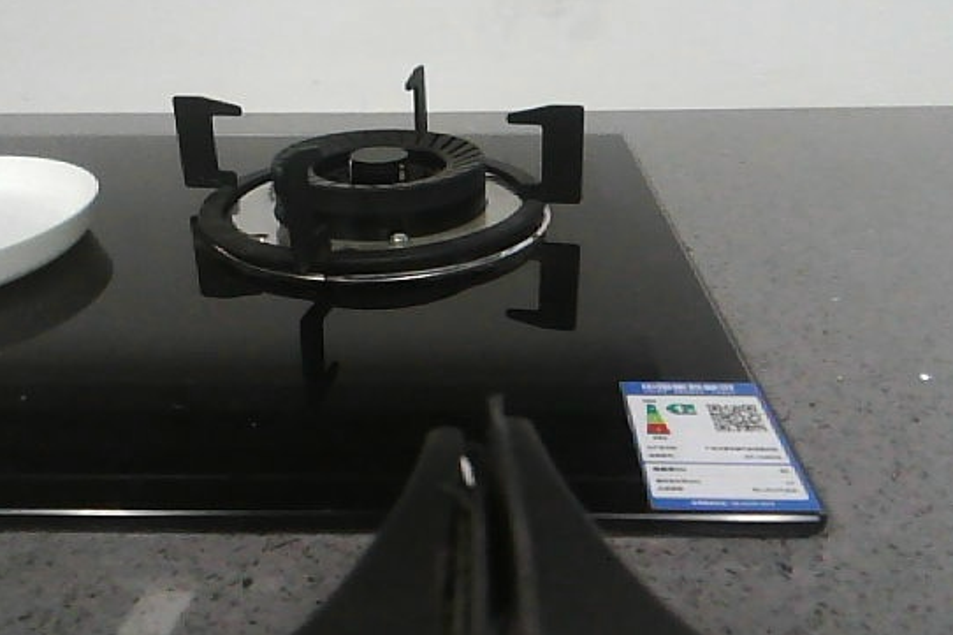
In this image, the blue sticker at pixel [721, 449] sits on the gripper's right.
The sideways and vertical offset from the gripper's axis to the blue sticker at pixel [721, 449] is 7 centimetres to the right and 8 centimetres down.
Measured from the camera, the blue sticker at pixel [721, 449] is 26 centimetres away.
